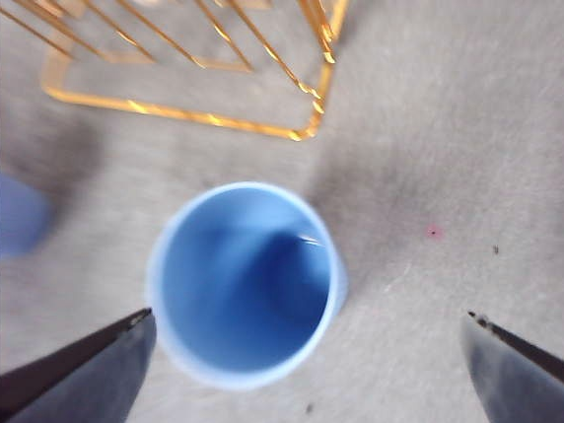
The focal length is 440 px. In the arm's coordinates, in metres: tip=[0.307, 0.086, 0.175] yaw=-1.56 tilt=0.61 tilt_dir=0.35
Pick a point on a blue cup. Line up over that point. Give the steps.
Blue cup: at (246, 278)
Spot straight below the gripper: (374, 334)
Offset right in the image: about -0.075 m
Offset up in the image: about 0.032 m
Image right, in the arm's axes = (cos(yaw), sin(yaw)) = (cos(-1.56), sin(-1.56)) = (0.011, -1.000)
Image up, in the arm's axes = (-sin(yaw), cos(yaw)) = (1.000, 0.011)
Move = offset right * image right + offset up * image up = -0.075 * (0.011, -1.000) + 0.032 * (1.000, 0.011) = (0.031, 0.075) m
Target = tip + move = (0.307, 0.086) + (0.031, 0.075) = (0.338, 0.161) m
Distance to move = sqrt(0.031^2 + 0.075^2) = 0.081 m
Lined up to begin with (within 0.02 m)? 0.081 >= 0.02, so no
